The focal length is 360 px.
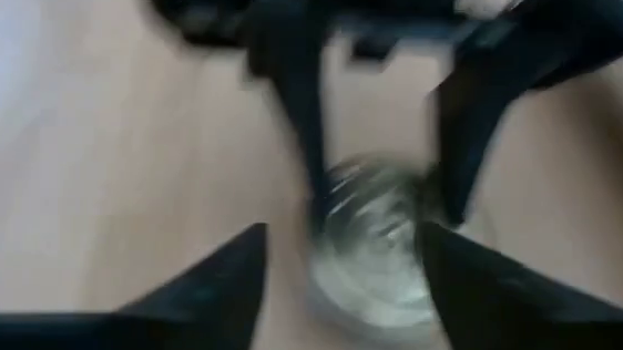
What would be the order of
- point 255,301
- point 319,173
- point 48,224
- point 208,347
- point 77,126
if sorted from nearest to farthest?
point 208,347 → point 255,301 → point 319,173 → point 48,224 → point 77,126

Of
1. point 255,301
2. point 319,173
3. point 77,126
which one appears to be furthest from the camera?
point 77,126

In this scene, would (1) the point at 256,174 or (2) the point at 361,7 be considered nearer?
(2) the point at 361,7

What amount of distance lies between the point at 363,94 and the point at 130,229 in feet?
0.576

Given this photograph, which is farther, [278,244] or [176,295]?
[278,244]

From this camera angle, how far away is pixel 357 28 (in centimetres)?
14.0

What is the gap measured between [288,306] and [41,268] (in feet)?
0.399

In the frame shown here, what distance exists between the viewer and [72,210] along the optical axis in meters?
0.188

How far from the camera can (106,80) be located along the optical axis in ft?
0.790

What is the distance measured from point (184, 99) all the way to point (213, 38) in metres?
0.089

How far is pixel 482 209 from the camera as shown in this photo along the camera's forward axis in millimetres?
220

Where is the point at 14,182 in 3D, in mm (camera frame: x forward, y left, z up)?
(193, 163, -4)

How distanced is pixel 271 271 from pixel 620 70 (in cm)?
26.2

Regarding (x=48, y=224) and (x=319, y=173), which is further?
(x=48, y=224)

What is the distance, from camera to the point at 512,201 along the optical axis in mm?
226

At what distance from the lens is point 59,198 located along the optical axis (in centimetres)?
19.1

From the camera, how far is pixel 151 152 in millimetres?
214

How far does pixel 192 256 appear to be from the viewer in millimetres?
183

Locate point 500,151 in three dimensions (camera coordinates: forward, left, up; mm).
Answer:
(248, -129, 16)

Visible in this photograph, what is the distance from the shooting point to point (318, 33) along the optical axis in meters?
0.123

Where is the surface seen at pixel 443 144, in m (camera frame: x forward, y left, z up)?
(0.156, -0.057, 0.013)

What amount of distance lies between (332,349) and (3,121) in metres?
0.232

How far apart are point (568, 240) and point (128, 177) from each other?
0.260 meters
